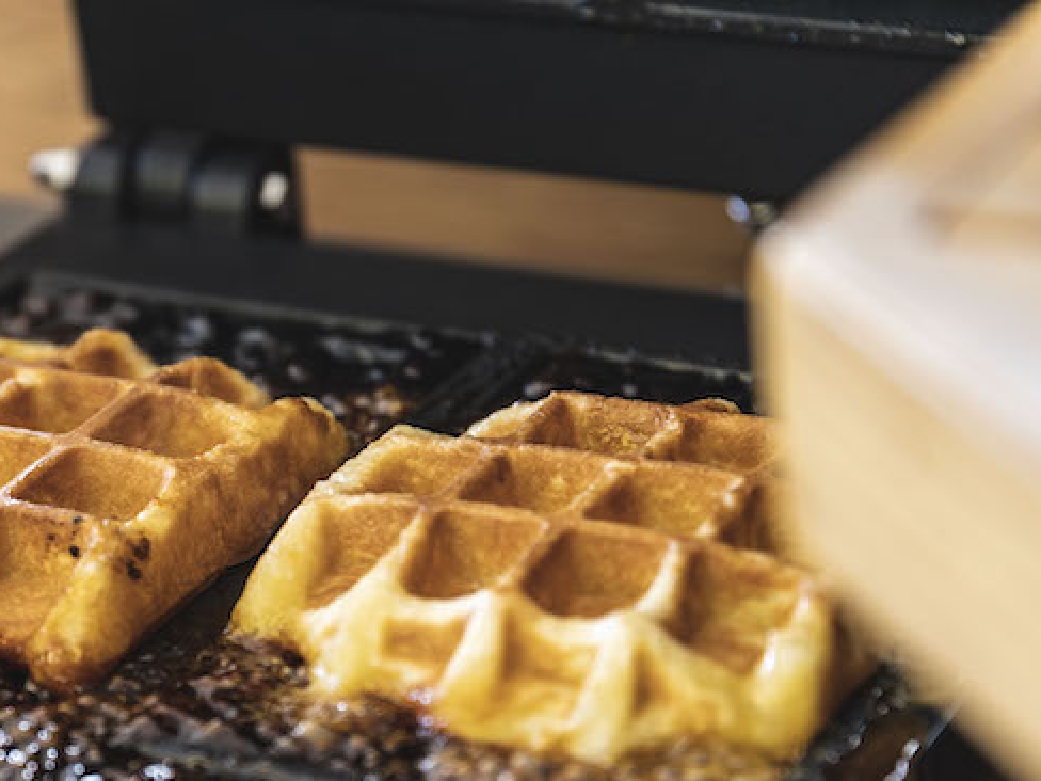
### Tell me the distance between the waffle iron hinge at pixel 178,182 and the surface at 504,455.
(A) 1.8 inches (B) 3.8 inches (C) 16.4 inches (D) 7.9 inches
D

### How far into the scene is the waffle iron hinge at pixel 178,182, counting from the camera?
(A) 65.9 inches (B) 32.1 inches (C) 278.0 inches (D) 135.3 inches
B

### Please report the distance between the lens and the surface at 570,547.
(A) 65.7 inches (B) 23.9 inches (C) 39.6 inches (D) 108.9 inches
B

### Work out how far the surface at 56,649 is from the camera's viewpoint.
(A) 13.7 inches (B) 23.6 inches (C) 7.9 inches
B

